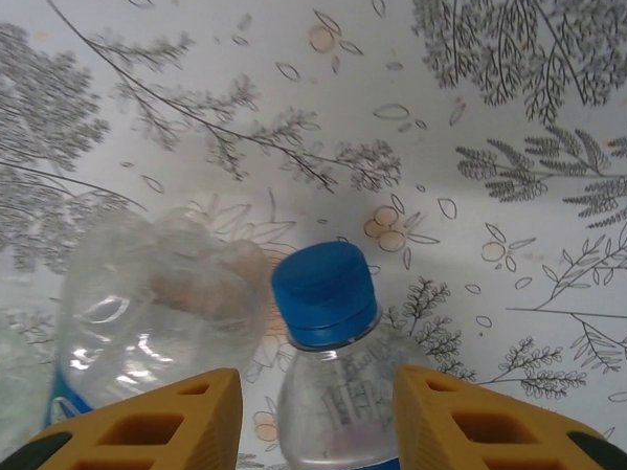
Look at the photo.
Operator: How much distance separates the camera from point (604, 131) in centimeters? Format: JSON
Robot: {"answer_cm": 13.2}
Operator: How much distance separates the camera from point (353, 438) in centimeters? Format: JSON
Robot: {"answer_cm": 11.6}
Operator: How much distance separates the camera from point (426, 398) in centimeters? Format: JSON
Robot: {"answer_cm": 7.5}
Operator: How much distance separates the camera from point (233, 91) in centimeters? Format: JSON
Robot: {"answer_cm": 13.6}
